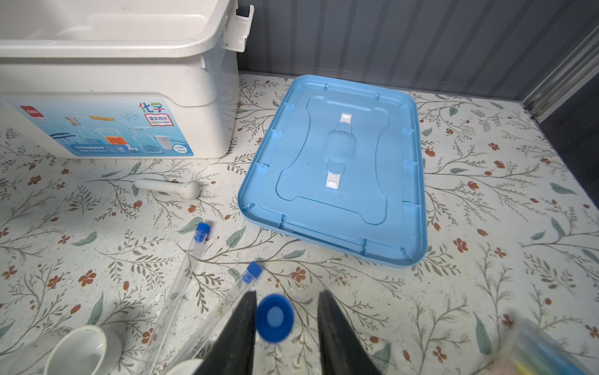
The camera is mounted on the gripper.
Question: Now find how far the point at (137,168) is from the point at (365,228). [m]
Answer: roughly 0.350 meters

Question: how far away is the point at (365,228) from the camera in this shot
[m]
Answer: roughly 0.271 meters

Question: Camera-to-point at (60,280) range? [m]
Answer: roughly 0.240 meters

